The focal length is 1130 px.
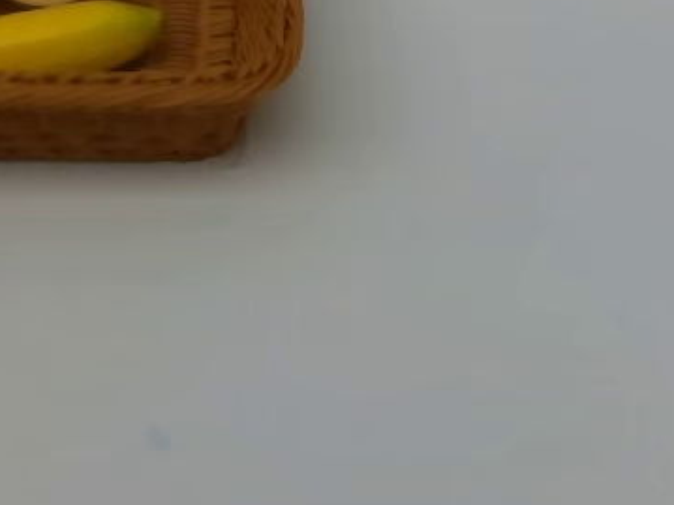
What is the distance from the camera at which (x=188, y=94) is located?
1.612 ft

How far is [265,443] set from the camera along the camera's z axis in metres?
0.439

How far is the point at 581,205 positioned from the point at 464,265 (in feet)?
0.226

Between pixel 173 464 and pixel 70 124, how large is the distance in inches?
6.74

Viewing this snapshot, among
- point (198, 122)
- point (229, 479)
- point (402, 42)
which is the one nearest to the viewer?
point (229, 479)

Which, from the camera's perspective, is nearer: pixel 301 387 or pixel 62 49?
pixel 301 387

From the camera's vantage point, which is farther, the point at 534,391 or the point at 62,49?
the point at 62,49

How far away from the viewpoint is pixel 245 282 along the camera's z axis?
0.496 m

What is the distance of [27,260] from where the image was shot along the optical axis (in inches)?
19.83

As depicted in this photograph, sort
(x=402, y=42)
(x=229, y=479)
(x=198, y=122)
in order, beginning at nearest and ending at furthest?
(x=229, y=479) < (x=198, y=122) < (x=402, y=42)

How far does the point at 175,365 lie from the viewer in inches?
18.31

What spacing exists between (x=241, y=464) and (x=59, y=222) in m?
0.158

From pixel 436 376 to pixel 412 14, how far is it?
0.816 feet

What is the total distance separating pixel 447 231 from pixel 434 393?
92 millimetres

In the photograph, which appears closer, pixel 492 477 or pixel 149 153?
pixel 492 477

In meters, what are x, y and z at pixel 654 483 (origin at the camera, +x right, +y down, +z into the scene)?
(0.121, 0.088, 0.429)

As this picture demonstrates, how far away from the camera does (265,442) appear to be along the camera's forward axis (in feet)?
1.444

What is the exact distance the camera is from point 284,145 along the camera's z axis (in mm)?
557

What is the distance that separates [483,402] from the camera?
1.488ft

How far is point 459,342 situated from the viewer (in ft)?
1.558

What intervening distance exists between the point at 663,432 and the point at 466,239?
125 millimetres

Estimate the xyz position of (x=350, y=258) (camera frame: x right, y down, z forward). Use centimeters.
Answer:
(0.6, 0.3, 50.6)

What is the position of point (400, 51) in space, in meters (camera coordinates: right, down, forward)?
(0.034, -0.108, 0.609)
